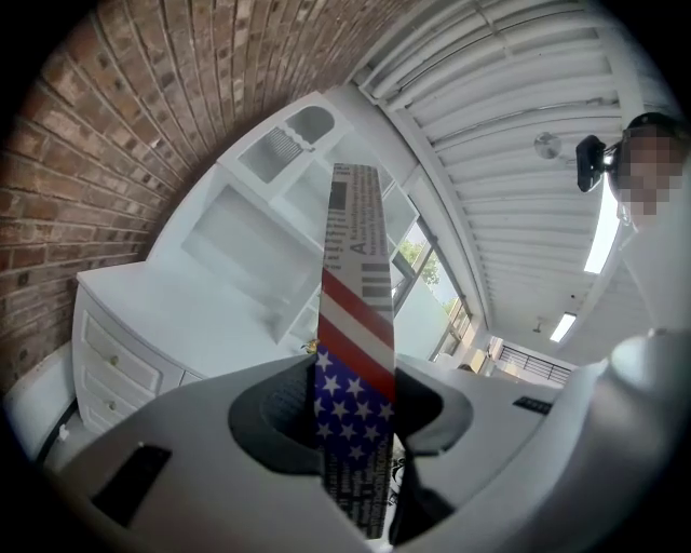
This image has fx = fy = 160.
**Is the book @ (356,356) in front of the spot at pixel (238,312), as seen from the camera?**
yes

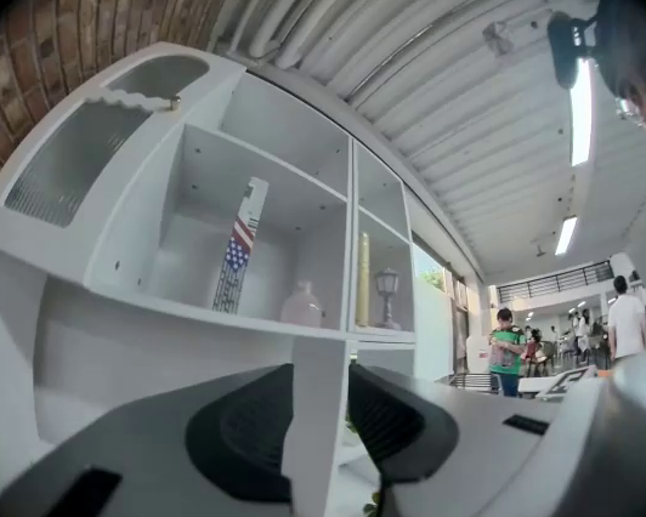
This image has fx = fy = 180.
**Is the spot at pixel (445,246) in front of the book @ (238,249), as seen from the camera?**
no

